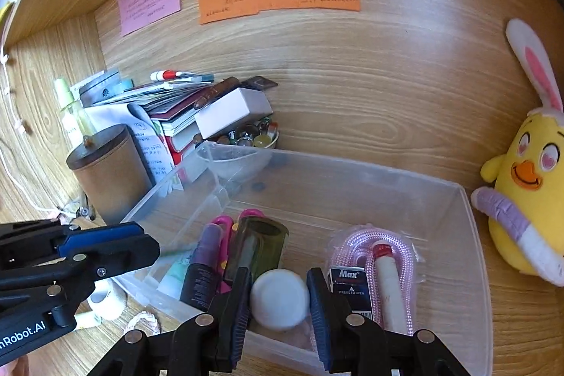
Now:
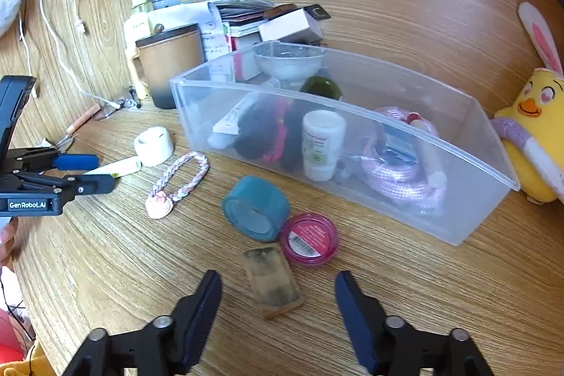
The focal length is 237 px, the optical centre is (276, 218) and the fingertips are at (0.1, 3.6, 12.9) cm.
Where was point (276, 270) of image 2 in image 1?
out of view
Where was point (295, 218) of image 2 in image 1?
out of view
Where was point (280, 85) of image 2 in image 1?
[227, 192]
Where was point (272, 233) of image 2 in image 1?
out of view
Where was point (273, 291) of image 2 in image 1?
out of view
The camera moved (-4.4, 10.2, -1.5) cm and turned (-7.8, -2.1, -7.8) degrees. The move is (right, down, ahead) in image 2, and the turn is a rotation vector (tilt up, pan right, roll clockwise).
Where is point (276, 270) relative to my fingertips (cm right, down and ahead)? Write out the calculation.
In image 1: out of view, so can't triangulate
Estimated depth ≈ 12.7 cm
Right of the camera = (x − centre x) × depth ÷ focal length = (276 − 276) × 12.7 ÷ 237 = 0.0 cm
Down from the camera = (y − centre y) × depth ÷ focal length = (270 − 218) × 12.7 ÷ 237 = 2.8 cm
Offset = (right, down, depth) − fingertips = (0.0, 2.8, 12.7) − (0.1, 3.6, 12.9) = (-0.1, -0.8, -0.2) cm
If I closed now, would that point be between the fingertips? yes
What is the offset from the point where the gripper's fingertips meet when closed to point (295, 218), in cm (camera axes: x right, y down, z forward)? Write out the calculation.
In image 1: out of view, so can't triangulate
Estimated depth ≈ 15.0 cm
Right of the camera = (x − centre x) × depth ÷ focal length = (295 − 276) × 15.0 ÷ 237 = 1.2 cm
Down from the camera = (y − centre y) × depth ÷ focal length = (218 − 218) × 15.0 ÷ 237 = 0.0 cm
Offset = (right, down, depth) − fingertips = (1.2, 0.0, 15.0) − (0.1, 3.6, 12.9) = (1.1, -3.6, 2.1) cm
If I closed now, would that point be between the fingertips? no
